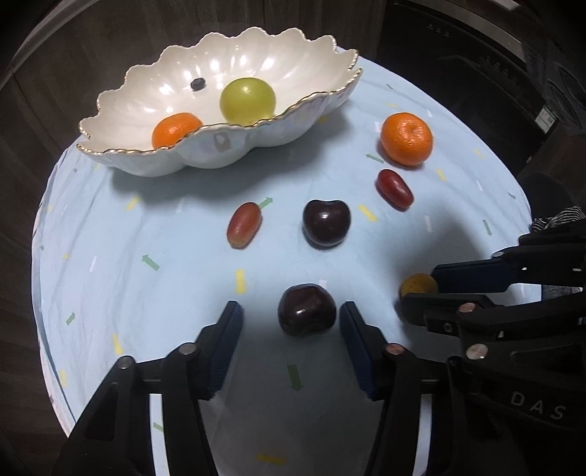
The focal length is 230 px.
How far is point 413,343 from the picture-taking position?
113mm

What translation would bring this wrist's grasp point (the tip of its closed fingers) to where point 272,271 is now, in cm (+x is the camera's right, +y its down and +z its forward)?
(-1.1, -2.1, 0.4)

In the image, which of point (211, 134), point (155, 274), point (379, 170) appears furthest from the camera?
point (379, 170)

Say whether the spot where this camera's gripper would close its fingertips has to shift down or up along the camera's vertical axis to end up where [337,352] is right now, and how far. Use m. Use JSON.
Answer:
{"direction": "down", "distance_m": 0.023}

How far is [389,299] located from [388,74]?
1.086 ft

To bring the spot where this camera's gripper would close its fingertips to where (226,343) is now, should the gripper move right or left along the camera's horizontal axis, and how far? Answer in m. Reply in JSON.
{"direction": "left", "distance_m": 0.028}

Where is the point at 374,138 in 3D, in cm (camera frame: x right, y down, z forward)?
(7.9, -10.4, 18.4)

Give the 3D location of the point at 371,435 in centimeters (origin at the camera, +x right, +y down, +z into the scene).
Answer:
(4.7, 10.7, 9.0)

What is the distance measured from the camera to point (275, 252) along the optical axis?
0.460ft

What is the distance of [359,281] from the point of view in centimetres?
13.1

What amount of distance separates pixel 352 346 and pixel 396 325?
42 millimetres

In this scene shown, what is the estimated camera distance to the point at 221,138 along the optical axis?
0.338ft

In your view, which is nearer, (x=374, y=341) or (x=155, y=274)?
(x=374, y=341)

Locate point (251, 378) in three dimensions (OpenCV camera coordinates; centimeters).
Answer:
(-2.2, 7.2, 10.8)

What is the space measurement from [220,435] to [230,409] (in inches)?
0.81

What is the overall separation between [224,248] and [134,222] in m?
0.085

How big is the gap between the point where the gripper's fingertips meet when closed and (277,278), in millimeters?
19

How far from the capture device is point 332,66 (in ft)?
0.578

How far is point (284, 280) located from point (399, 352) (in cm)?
7.8

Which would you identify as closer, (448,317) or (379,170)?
(448,317)

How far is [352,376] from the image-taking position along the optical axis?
108 mm

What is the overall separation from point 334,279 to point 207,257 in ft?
0.267

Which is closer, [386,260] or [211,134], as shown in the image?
[211,134]

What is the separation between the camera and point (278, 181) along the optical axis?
0.163m

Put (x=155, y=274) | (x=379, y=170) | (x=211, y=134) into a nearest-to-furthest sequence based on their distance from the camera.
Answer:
(x=211, y=134) → (x=155, y=274) → (x=379, y=170)

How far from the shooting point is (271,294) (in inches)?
5.07

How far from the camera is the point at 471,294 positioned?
7.2 centimetres
